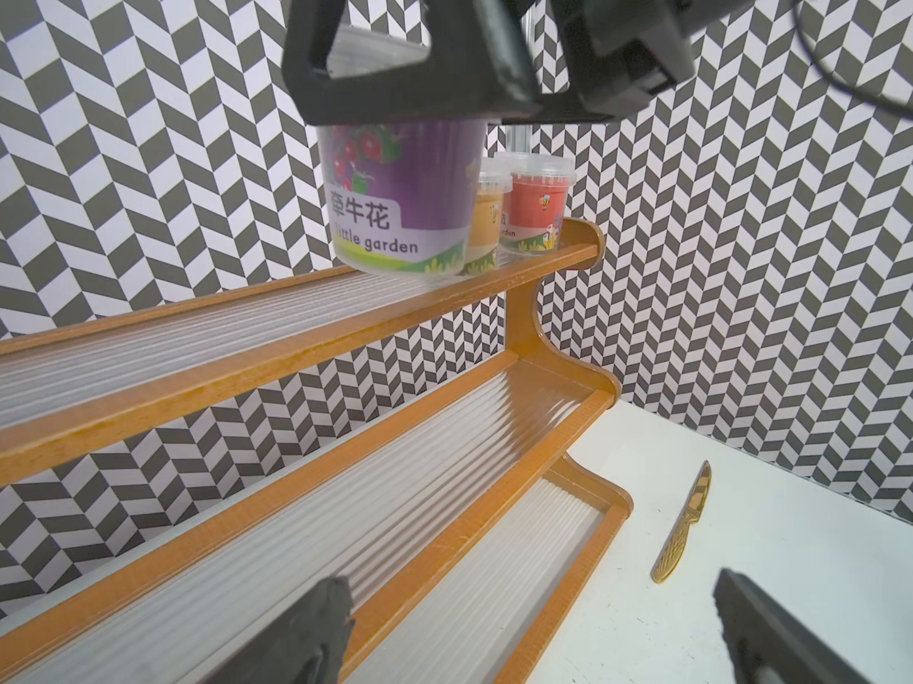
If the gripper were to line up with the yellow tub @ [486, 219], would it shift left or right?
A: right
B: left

B

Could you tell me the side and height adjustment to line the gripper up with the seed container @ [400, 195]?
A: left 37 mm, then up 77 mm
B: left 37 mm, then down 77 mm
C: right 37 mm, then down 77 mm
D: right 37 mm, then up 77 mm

A

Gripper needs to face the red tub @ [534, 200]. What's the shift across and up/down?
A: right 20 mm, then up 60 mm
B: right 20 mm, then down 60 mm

A

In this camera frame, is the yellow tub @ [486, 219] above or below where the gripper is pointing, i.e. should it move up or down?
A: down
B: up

B

